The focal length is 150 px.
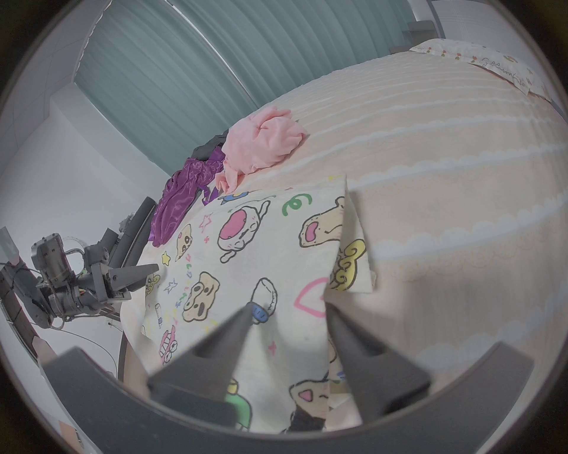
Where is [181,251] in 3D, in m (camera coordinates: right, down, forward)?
(-0.147, 0.034, 0.194)

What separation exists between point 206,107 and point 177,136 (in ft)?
1.91

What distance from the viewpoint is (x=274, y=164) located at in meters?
0.26

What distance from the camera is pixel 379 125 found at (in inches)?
6.94

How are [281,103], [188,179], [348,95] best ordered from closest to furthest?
[348,95] → [188,179] → [281,103]

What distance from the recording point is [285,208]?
129 millimetres

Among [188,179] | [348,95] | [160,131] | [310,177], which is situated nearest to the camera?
[310,177]

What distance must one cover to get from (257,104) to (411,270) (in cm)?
163.6

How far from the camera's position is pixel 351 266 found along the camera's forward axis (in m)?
0.10

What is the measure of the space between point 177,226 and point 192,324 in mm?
350

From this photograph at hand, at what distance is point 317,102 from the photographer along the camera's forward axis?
0.37 meters

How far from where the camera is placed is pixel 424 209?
96 mm

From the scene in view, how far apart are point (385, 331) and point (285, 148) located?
26.5 centimetres

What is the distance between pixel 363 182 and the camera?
0.14 m

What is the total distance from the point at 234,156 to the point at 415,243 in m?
0.31

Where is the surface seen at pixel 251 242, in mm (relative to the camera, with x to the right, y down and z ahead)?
(-29, 13, 133)

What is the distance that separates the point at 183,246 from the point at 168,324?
10.9 cm

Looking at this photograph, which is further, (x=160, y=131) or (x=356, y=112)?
(x=160, y=131)

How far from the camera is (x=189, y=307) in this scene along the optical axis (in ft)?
0.47

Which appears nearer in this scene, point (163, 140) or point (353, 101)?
point (353, 101)

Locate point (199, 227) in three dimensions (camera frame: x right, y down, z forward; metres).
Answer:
(-0.107, 0.000, 0.180)

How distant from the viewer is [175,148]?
1576 millimetres

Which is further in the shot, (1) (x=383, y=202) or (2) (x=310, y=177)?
(2) (x=310, y=177)
